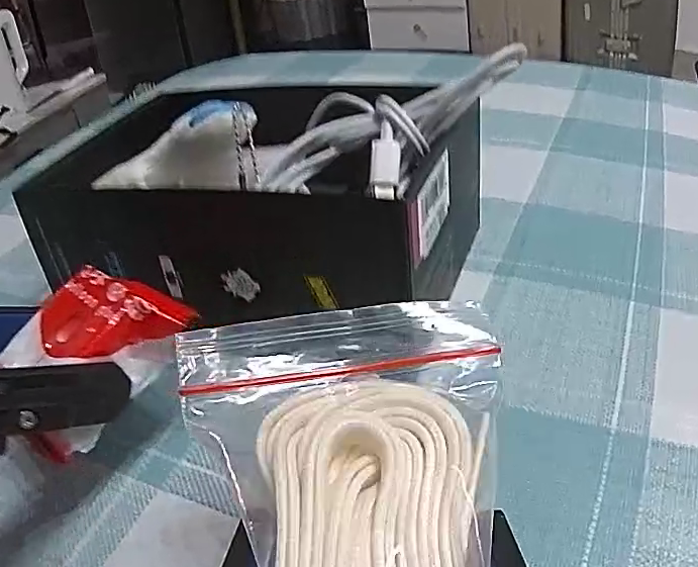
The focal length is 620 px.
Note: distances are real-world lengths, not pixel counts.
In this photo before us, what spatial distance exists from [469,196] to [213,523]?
17.1 cm

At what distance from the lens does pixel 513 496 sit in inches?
6.91

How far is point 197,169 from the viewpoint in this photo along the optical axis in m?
0.26

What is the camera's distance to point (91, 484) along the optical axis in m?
0.20

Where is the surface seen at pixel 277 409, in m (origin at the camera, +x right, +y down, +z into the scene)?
(-0.016, 0.027, 0.133)

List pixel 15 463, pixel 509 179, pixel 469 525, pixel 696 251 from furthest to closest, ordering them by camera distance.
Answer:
pixel 509 179 > pixel 696 251 > pixel 15 463 > pixel 469 525

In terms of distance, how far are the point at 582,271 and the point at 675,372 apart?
0.07 metres

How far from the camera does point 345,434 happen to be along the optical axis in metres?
0.12

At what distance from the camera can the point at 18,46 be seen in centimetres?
113.0

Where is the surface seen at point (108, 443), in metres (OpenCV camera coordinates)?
(-0.090, 0.057, 0.213)

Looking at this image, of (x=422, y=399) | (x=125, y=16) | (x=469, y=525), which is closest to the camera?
(x=469, y=525)

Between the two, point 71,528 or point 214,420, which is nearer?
point 214,420

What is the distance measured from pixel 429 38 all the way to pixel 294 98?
1826 mm

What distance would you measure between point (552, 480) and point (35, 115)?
1141 millimetres

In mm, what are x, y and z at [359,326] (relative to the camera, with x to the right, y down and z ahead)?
(3, 11, 155)

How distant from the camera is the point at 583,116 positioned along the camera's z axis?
43.4 cm

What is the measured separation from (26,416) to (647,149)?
0.39 metres

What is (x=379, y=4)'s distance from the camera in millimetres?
1930

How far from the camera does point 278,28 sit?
2.11 metres

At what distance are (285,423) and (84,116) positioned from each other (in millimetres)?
1186

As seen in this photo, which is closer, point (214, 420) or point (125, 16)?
point (214, 420)

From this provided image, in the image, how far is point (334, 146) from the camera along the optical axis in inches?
8.98

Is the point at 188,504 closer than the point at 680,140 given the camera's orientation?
Yes
